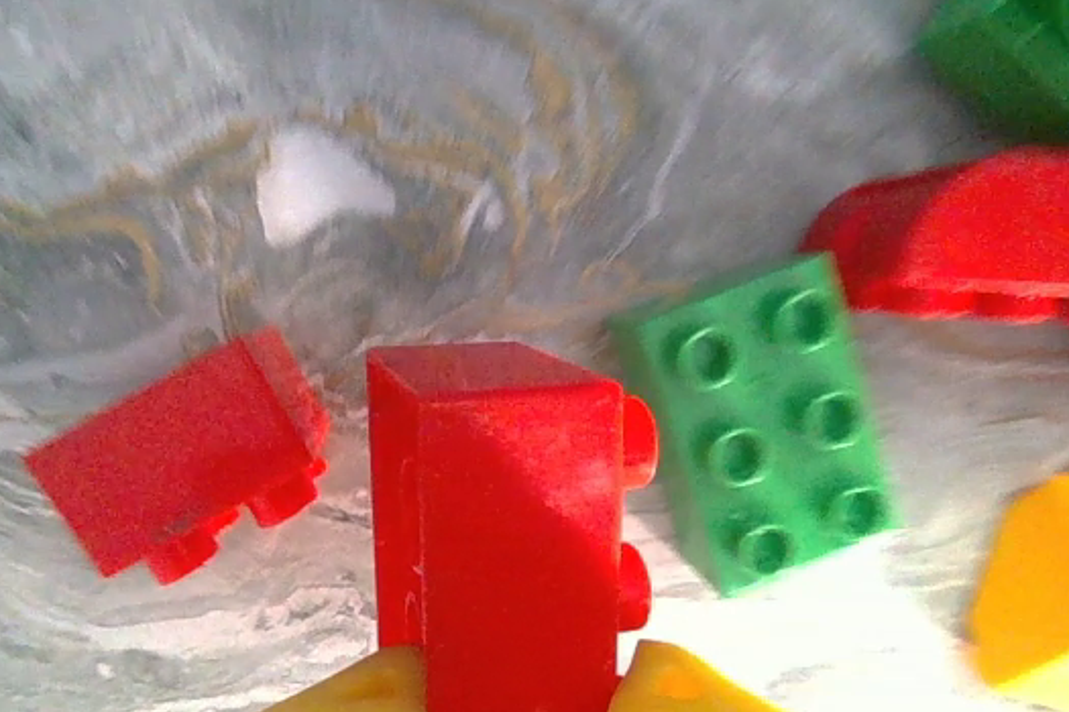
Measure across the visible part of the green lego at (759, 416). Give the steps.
Physical size ~ 4.7 cm
Endpoints: (715, 282), (807, 560)
Size in pixels = sqrt((807 - 715)**2 + (560 - 282)**2) = 293 px
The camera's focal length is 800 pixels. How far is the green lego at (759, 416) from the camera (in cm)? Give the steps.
Distance = focal length * physical size / size in pixels = 800 * 4.7 / 293 = 12.8 cm
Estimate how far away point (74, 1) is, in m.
0.12
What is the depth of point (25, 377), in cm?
12.7
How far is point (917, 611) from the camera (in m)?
0.15
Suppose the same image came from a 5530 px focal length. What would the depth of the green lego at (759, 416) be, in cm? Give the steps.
Distance = focal length * physical size / size in pixels = 5530 * 4.7 / 293 = 88.7 cm
